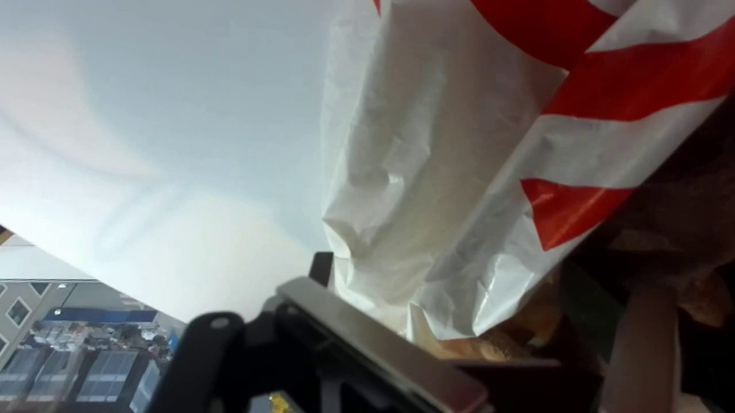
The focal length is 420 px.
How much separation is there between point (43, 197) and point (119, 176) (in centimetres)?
4.6

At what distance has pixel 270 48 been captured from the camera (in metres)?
0.161

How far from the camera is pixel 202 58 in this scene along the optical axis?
16.3cm

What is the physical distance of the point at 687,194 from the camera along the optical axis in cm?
13.7

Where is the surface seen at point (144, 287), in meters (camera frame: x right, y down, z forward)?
(-0.141, 0.050, 0.264)

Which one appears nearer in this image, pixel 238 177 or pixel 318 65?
pixel 318 65

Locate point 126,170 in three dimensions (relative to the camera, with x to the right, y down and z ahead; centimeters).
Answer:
(-11.5, -1.8, 20.1)

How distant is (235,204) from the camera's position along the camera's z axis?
216 millimetres

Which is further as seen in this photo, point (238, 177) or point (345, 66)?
point (238, 177)

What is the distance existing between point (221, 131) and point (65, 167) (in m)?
0.080

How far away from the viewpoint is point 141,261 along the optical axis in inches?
9.70

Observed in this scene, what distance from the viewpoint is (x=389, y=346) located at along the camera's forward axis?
9.0cm

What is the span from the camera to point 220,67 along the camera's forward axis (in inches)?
6.53

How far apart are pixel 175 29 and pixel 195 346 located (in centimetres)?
11.9

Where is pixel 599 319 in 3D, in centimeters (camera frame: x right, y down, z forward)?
(7.4, 3.6, 13.6)

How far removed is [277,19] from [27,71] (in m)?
0.103

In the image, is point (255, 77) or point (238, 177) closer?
point (255, 77)

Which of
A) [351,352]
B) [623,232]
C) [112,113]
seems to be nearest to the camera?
[351,352]

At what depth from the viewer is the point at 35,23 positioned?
6.08 inches

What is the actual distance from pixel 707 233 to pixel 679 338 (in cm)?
6.2

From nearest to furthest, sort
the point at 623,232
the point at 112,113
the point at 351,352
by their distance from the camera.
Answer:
the point at 351,352
the point at 623,232
the point at 112,113

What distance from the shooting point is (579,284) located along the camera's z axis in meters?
0.147
